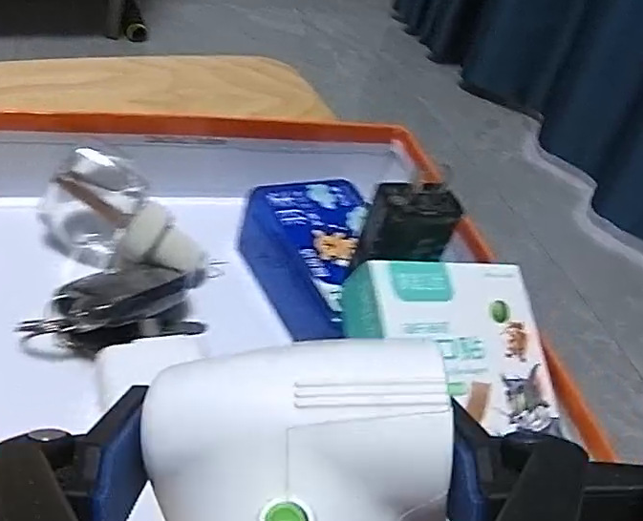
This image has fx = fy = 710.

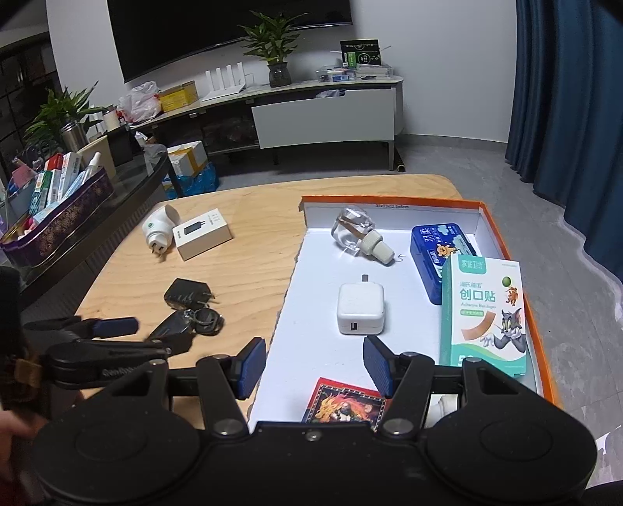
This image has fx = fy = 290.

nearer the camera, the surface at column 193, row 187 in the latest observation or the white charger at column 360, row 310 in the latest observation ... The white charger at column 360, row 310 in the latest observation.
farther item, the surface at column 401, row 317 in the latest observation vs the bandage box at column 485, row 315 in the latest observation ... The surface at column 401, row 317 in the latest observation.
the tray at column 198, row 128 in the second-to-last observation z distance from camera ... 34cm.
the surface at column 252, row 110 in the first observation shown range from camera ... 46cm.
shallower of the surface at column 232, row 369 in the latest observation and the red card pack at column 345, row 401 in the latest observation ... The surface at column 232, row 369 in the latest observation.
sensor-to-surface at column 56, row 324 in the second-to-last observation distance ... 26cm.
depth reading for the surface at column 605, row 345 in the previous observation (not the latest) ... 99cm.
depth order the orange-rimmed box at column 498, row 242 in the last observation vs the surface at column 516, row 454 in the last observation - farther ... The orange-rimmed box at column 498, row 242 in the last observation.
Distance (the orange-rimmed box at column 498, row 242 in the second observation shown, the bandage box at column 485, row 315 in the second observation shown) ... 11cm.
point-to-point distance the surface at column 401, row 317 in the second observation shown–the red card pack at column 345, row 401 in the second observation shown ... 11cm.
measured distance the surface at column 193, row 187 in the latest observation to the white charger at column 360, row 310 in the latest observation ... 119cm.
